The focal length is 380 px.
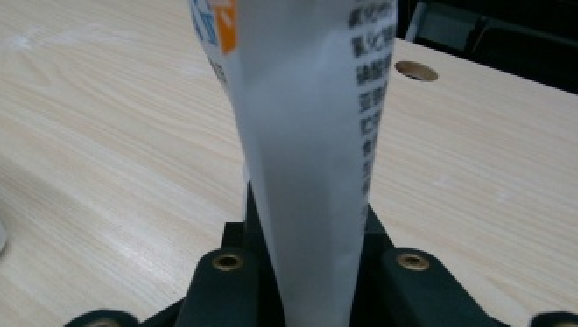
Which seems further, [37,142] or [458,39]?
[458,39]

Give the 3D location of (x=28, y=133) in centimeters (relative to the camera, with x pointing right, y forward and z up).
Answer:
(-18.5, 25.9, 2.1)

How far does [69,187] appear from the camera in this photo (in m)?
0.228

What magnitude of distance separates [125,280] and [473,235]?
213 mm

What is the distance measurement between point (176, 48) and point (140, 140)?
162 mm

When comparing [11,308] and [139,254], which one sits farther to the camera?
[139,254]

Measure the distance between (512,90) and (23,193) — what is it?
47.5cm

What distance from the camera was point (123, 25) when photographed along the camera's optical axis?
1.382 feet

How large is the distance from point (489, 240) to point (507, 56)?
1045 mm

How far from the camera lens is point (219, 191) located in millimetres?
246

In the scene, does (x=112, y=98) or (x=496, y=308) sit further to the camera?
(x=112, y=98)

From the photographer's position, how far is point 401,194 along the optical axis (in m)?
0.272

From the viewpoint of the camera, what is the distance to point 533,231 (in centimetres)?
26.4

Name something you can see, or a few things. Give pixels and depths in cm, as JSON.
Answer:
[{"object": "packet", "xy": [307, 144], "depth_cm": 5.0}]

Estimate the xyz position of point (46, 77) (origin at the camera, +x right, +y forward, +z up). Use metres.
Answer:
(-0.209, 0.316, 0.074)

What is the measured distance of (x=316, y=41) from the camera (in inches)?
1.73

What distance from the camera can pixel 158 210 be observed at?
0.226 m

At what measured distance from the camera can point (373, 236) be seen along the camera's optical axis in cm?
8.1
